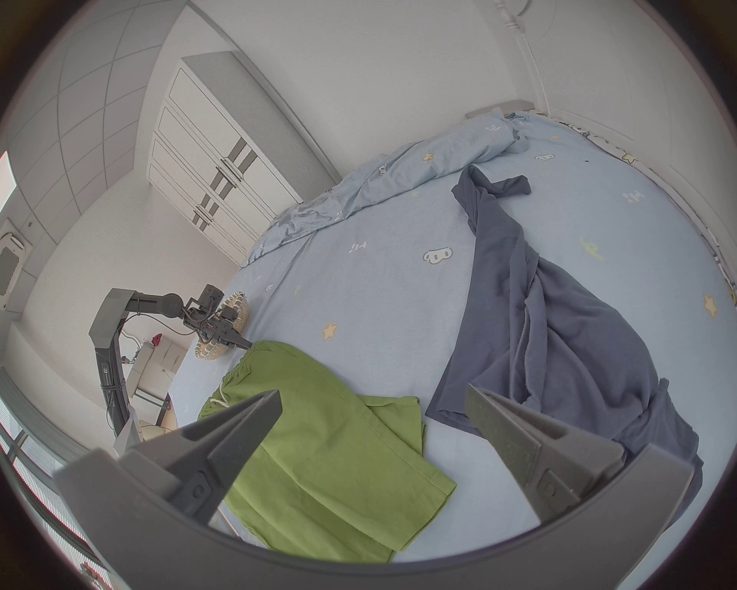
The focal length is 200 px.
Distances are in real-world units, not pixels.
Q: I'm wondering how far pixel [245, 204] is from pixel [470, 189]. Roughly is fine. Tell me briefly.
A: Around 70 inches, point to point.
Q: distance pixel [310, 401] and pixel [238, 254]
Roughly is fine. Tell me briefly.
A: Approximately 94 inches.
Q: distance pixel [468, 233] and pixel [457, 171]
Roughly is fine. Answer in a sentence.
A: They're about 12 inches apart.
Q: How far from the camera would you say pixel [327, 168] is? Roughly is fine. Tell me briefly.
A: About 61 inches.
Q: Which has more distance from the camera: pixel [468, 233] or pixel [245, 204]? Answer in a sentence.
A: Pixel [245, 204] is further.
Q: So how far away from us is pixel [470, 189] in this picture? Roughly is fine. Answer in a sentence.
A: The depth is 12 inches.
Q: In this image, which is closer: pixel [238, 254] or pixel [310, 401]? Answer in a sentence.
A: Pretty sure it's pixel [310, 401].
